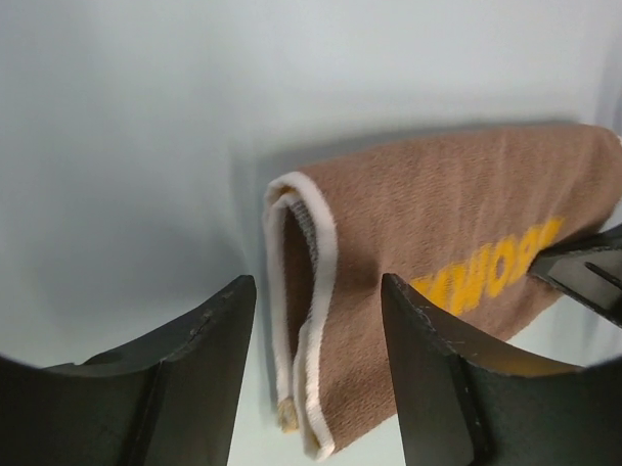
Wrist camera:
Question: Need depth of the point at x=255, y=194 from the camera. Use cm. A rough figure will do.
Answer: 14 centimeters

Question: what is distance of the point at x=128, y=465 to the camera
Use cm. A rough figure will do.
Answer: 6 centimeters

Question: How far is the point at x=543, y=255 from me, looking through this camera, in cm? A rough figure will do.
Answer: 25 centimeters

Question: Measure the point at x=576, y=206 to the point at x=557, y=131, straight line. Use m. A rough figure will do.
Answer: 0.06 meters

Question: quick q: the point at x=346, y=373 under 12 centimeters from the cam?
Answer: No

